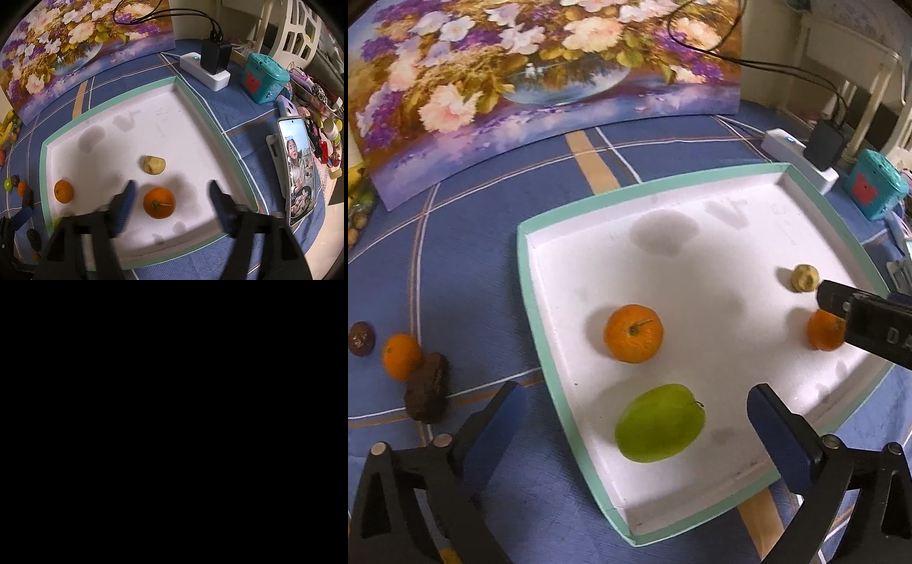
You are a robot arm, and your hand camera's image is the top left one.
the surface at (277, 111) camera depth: 21 centimeters.
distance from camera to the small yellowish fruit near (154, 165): 15 centimeters.
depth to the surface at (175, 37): 35 centimeters.
